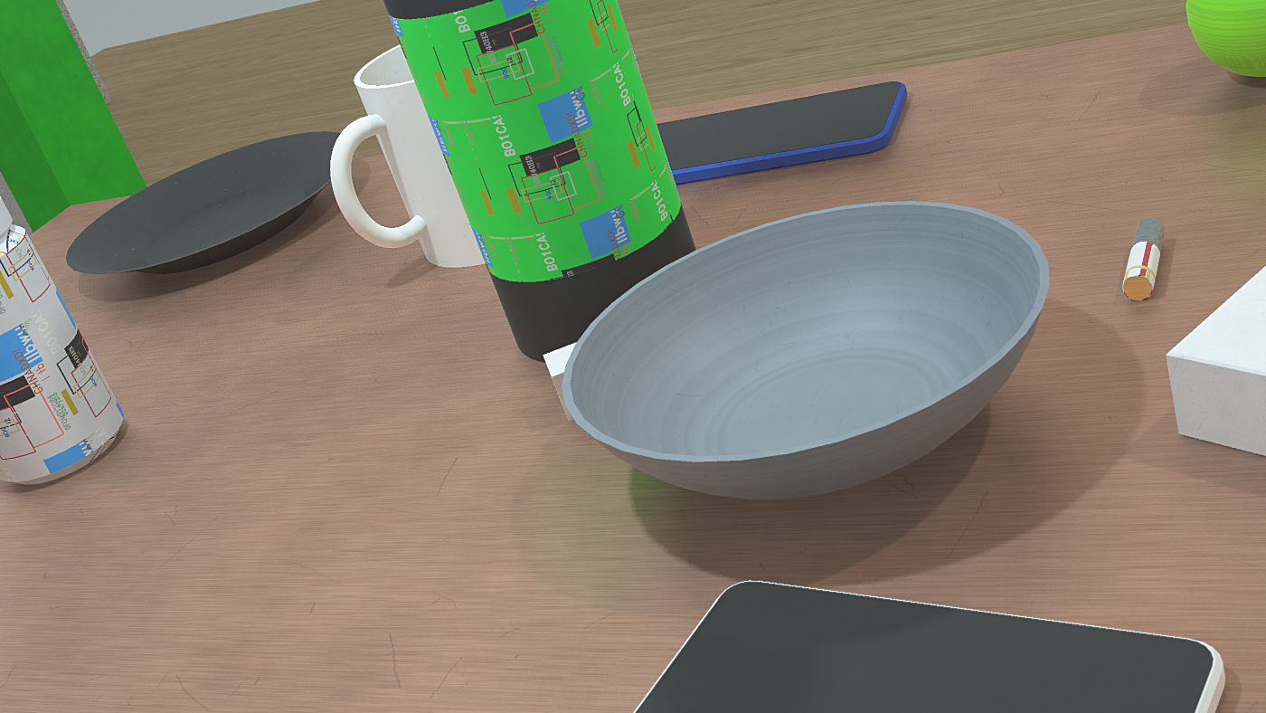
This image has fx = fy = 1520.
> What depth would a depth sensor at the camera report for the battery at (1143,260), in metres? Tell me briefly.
That's 0.550 meters.
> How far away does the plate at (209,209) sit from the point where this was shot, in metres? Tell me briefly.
Around 0.979 meters.
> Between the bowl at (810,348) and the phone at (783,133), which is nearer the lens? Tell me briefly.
The bowl, I think.
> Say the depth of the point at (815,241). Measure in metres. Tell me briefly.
Depth: 0.587 meters.
